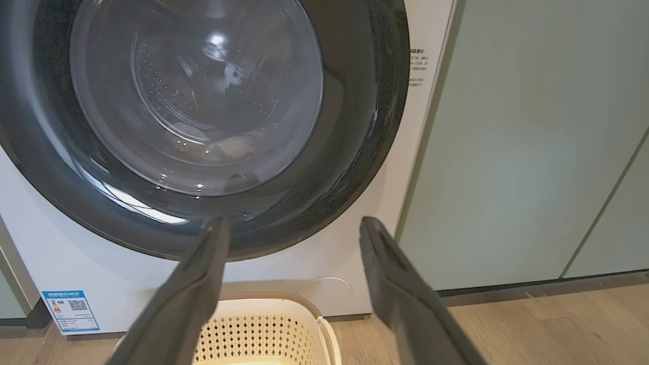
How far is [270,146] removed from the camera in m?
0.446

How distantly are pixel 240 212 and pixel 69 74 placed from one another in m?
0.264

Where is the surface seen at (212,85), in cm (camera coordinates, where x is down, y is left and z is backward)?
(-12.0, 13.9, -40.6)

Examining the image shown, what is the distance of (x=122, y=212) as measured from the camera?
431 mm

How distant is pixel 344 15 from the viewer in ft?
1.186

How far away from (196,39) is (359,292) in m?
0.506

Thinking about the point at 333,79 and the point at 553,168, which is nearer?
the point at 333,79

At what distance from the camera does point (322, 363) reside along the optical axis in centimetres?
49.3

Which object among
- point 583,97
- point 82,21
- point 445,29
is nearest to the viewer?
point 82,21

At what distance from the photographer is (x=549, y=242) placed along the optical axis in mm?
675

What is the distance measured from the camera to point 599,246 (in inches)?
28.41

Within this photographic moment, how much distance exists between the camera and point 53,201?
1.296 ft

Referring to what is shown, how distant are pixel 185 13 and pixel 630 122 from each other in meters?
0.678

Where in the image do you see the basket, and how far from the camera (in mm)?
(269, 346), 585 mm

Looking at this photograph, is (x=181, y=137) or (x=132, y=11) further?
(x=181, y=137)

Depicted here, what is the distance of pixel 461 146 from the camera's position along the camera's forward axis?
50.4 centimetres

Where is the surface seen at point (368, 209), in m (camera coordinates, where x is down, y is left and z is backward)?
(0.042, -0.067, -0.531)

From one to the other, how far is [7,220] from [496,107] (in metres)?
0.707

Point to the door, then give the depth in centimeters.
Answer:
(16, 112), 33.5 centimeters
